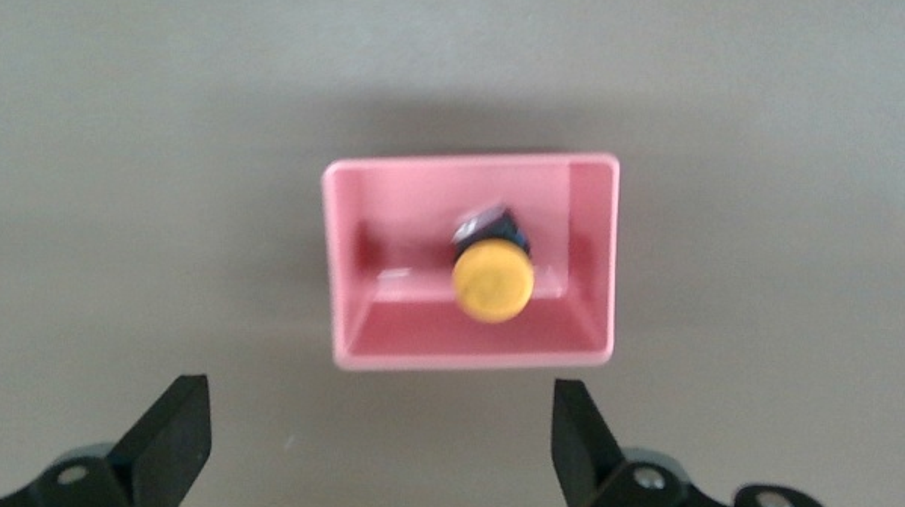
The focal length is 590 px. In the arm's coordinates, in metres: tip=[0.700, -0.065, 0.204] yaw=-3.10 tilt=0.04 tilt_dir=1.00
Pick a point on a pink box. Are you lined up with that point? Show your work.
Pink box: at (396, 210)
Spot straight below the gripper: (413, 227)
Gap right in the image ≈ -0.011 m
Gap up in the image ≈ 0.011 m
Image right, in the arm's axes = (cos(yaw), sin(yaw)) = (cos(-3.10), sin(-3.10)) = (-0.999, -0.042)
Image up, in the arm's axes = (-sin(yaw), cos(yaw)) = (0.042, -0.999)
Move = gap right * image right + gap up * image up = -0.011 * (-0.999, -0.042) + 0.011 * (0.042, -0.999) = (0.011, -0.011) m
Goal = tip + move = (0.700, -0.065) + (0.011, -0.011) = (0.711, -0.076) m
Distance to move = sqrt(0.011^2 + (-0.011)^2) = 0.016 m
Lined up (within 0.02 m)? 0.016 < 0.02, so yes
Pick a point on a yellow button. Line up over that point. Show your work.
Yellow button: at (493, 270)
Spot straight below the gripper: (413, 227)
Gap right in the image ≈ 0.042 m
Gap up in the image ≈ -0.003 m
Image right, in the arm's axes = (cos(yaw), sin(yaw)) = (cos(-3.10), sin(-3.10)) = (-0.999, -0.042)
Image up, in the arm's axes = (-sin(yaw), cos(yaw)) = (0.042, -0.999)
Move = gap right * image right + gap up * image up = 0.042 * (-0.999, -0.042) + (-0.003) * (0.042, -0.999) = (-0.042, 0.001) m
Goal = tip + move = (0.700, -0.065) + (-0.042, 0.001) = (0.658, -0.064) m
Distance to move = sqrt((-0.042)^2 + 0.001^2) = 0.042 m
Lined up to begin with (within 0.02 m)? 0.042 >= 0.02, so no
